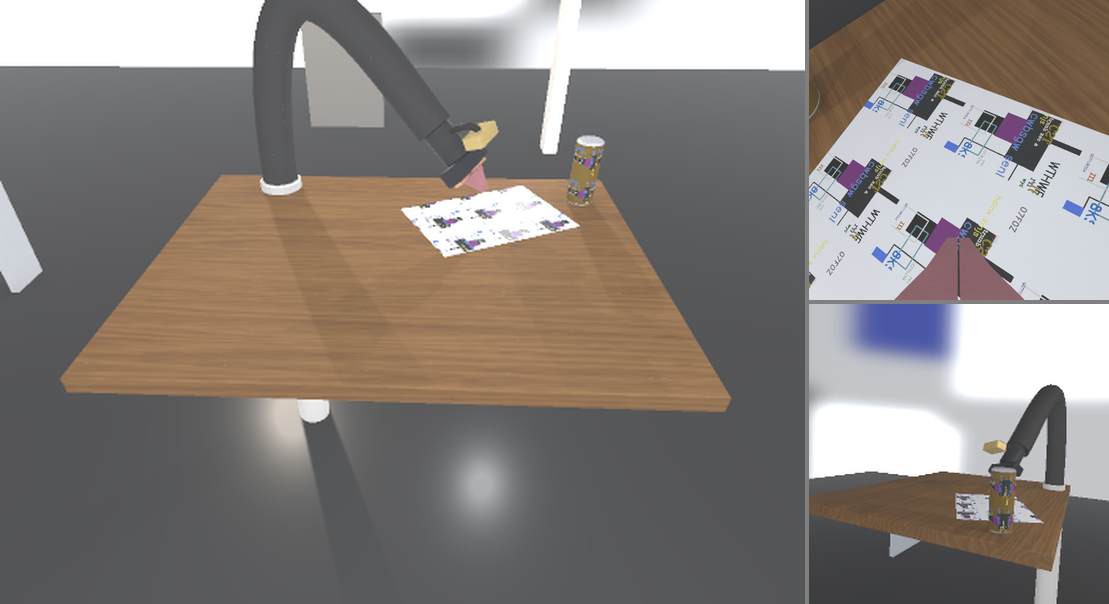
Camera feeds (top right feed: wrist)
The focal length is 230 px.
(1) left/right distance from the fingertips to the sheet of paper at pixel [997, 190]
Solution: Right: 2.7 centimeters
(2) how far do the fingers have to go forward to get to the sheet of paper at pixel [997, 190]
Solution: 6.5 centimeters
